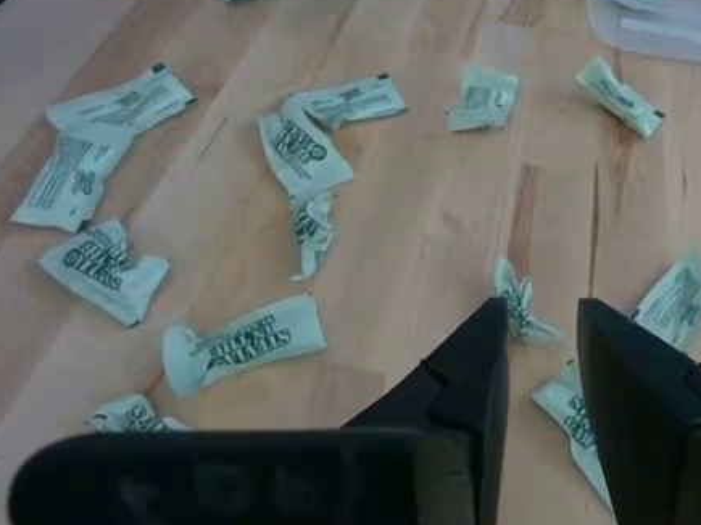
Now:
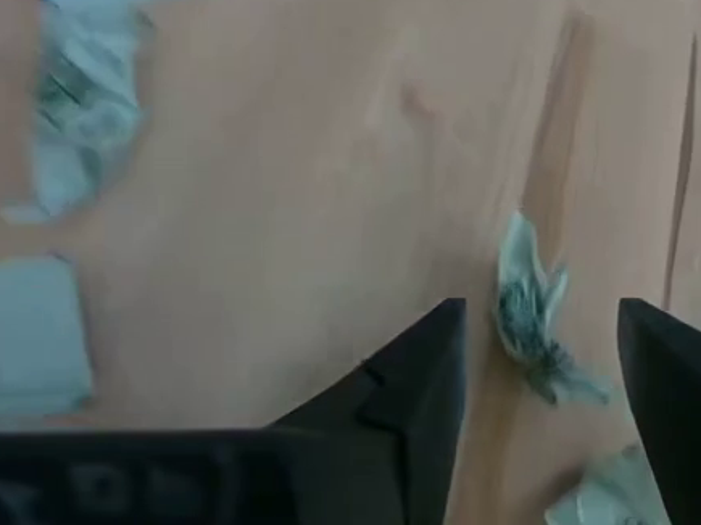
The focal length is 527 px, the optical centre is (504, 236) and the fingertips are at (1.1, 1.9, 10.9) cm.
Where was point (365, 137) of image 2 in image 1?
[428, 236]
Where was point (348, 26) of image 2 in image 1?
[414, 188]
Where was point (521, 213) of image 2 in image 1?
[505, 259]
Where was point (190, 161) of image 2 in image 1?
[354, 253]
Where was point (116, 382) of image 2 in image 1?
[334, 343]
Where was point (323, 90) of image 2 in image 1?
[406, 218]
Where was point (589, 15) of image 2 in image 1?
[533, 163]
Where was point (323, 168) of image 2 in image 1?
[410, 251]
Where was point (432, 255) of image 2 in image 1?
[464, 282]
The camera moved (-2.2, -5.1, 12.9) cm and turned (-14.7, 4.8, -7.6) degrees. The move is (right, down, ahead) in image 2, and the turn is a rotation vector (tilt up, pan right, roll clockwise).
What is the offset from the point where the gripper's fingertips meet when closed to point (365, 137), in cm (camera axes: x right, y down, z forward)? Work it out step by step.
Match in image 1: (428, 236)
Lens distortion: small
Without the rotation = (428, 236) rotated by (14.7, -4.8, 7.6) degrees = (389, 83)
Shift in y = 83 - 137 = -54 px
Pixels from centre = 83 - 236 = -153 px
Depth = (focal length * move down - pixels from centre * move ahead) / shift = (527 * (-5.1) - (-153) * 12.9) / (-54) = (-2687.7 - (-1973.7)) / (-54) = -714 / (-54) = 13.2 cm
Right of the camera = (x - centre x) * depth / focal length = (365 - 504) * 13.2 / 527 = -3.5 cm
Down from the camera = (y - centre y) * depth / focal length = (137 - 236) * 13.2 / 527 = -2.5 cm
From the fingertips = (right, down, depth) - fingertips = (-3.5, -2.5, 13.2) - (1.1, 1.9, 10.9) = (-4.6, -4.4, 2.3) cm
If I closed now, would that point be between the fingertips? no
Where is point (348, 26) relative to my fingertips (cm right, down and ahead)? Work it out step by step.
Match in image 1: (414, 188)
Lens distortion: small, but the point shifts too little to triangulate reliably
Depth ≈ 13.4 cm
Right of the camera = (x - centre x) * depth / focal length = (348 - 504) * 13.4 / 527 = -4.0 cm
Down from the camera = (y - centre y) * depth / focal length = (26 - 236) * 13.4 / 527 = -5.3 cm
From the fingertips = (right, down, depth) - fingertips = (-4.0, -5.3, 13.4) - (1.1, 1.9, 10.9) = (-5.1, -7.2, 2.5) cm
If I closed now, would that point be between the fingertips? no
